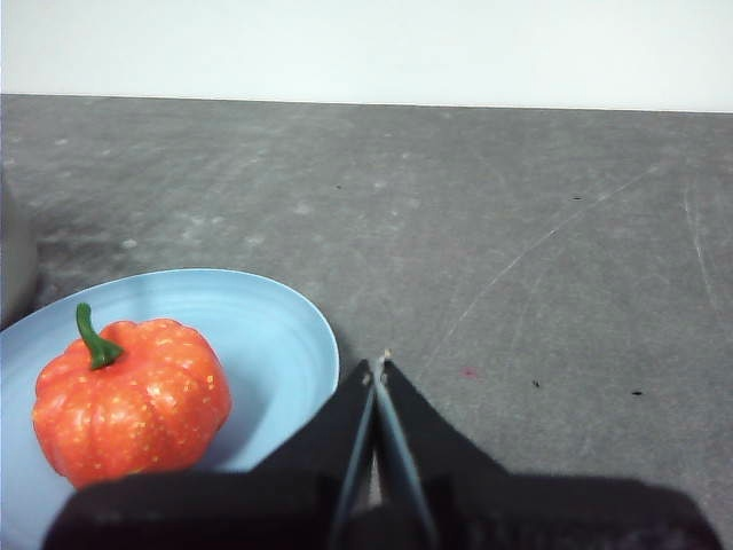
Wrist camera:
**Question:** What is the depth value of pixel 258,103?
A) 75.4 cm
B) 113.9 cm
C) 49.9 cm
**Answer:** A

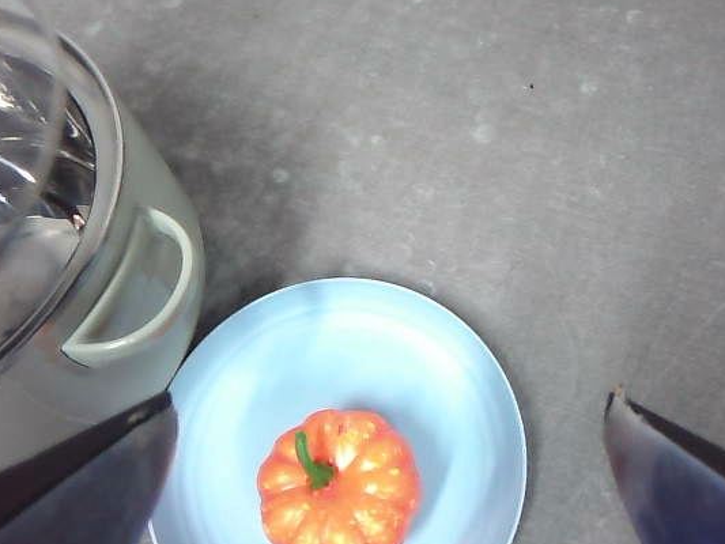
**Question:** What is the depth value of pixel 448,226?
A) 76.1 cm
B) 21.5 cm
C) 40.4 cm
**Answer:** C

